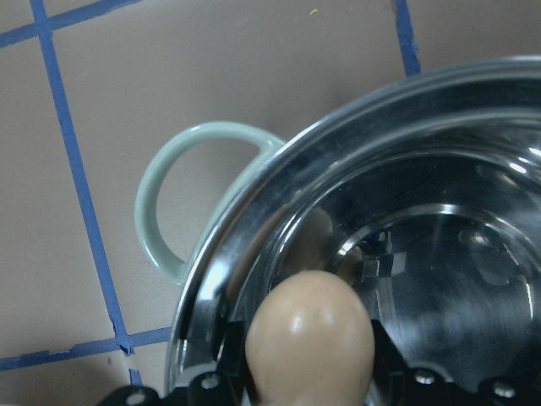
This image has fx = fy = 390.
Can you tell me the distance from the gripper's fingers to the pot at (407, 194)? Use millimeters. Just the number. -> 93
